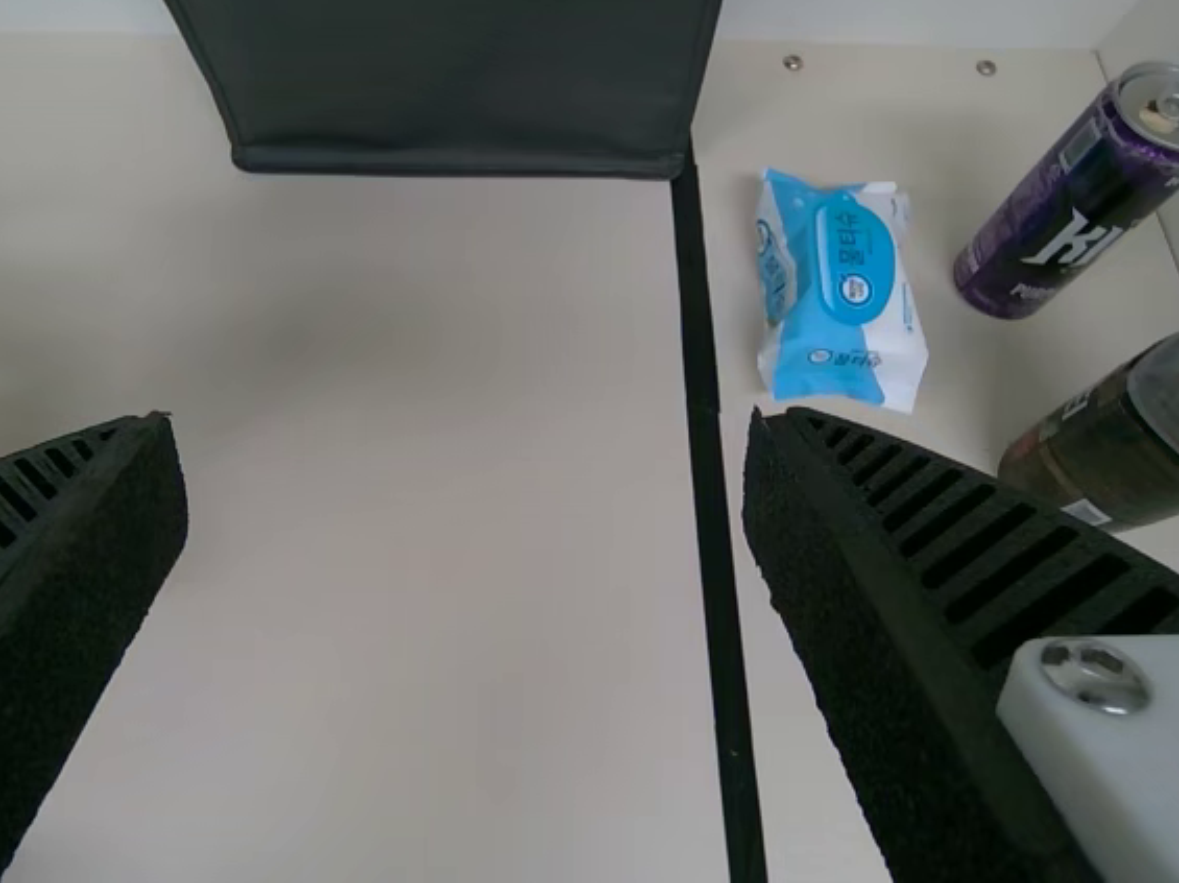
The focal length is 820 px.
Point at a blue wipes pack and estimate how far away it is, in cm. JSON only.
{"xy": [844, 335], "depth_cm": 43.9}
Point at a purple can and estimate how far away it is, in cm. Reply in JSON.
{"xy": [1117, 163], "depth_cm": 38.5}
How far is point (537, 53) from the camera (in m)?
0.45
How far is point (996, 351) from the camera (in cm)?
49.4
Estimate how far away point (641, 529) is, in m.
0.44
